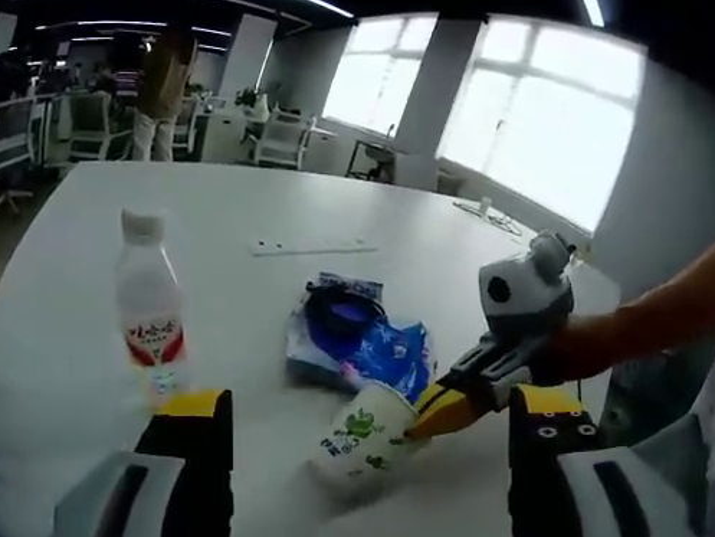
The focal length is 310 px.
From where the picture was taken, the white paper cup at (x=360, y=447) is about 19cm away.
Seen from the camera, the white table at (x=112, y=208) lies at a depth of 46cm.
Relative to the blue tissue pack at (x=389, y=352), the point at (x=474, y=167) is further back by 228cm.
